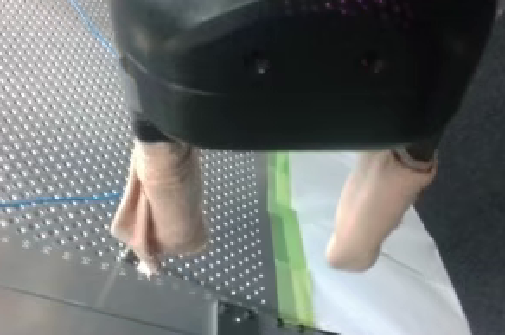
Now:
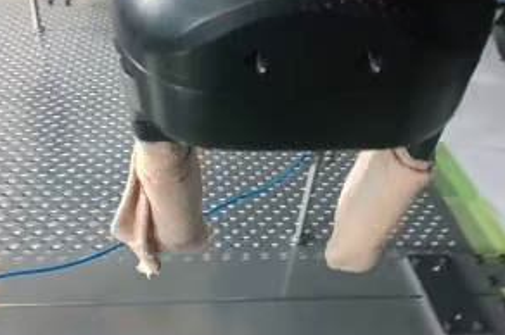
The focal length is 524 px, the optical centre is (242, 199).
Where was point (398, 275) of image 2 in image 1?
[204, 316]
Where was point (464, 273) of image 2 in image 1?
[261, 331]
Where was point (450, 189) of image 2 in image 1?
[284, 254]
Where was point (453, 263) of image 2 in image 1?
[257, 319]
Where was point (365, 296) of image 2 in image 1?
[164, 326]
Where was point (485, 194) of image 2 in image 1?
[311, 268]
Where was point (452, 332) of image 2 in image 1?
out of view
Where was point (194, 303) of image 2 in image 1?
out of view
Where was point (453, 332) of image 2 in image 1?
out of view
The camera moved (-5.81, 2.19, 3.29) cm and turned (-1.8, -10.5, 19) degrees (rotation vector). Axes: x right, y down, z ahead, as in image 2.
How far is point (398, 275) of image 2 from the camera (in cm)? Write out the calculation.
In image 1: (204, 316)
Lens distortion: small
Without the rotation = (204, 316) rotated by (1.8, 10.5, -19) degrees = (336, 290)
Disparity in x = 336 - 398 = -62 px
Pixels from centre = 336 - 242 = 94 px
Depth = (focal length * move right - pixels from centre * move ahead) / disparity = (524 * (-5.81) - 94 * 3.29) / (-62) = (-3044.44 - 309.26) / (-62) = -3353.7 / (-62) = 54.1 cm
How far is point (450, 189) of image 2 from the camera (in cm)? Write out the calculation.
In image 1: (284, 254)
Lens distortion: small
Without the rotation = (284, 254) rotated by (1.8, 10.5, -19) degrees = (395, 206)
Disparity in x = 395 - 450 = -55 px
Pixels from centre = 395 - 242 = 153 px
Depth = (focal length * move right - pixels from centre * move ahead) / disparity = (524 * (-5.81) - 153 * 3.29) / (-55) = (-3044.44 - 503.37) / (-55) = -3547.81 / (-55) = 64.5 cm
